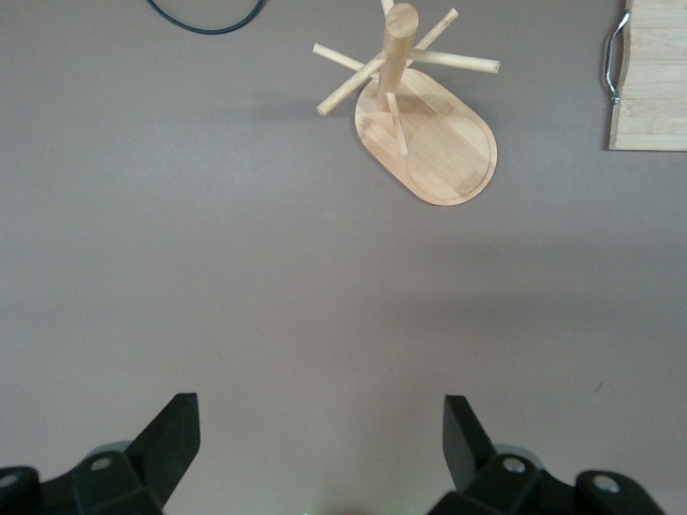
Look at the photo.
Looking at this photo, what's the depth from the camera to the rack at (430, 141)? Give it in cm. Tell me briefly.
About 58.5 cm.
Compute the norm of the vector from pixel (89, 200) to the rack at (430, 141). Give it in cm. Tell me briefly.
They're about 51.4 cm apart.
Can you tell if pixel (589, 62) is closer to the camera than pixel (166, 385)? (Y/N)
Y
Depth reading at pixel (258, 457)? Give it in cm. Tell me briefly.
Maybe 68.0 cm.
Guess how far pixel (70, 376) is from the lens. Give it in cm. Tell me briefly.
Somewhere near 66.9 cm.
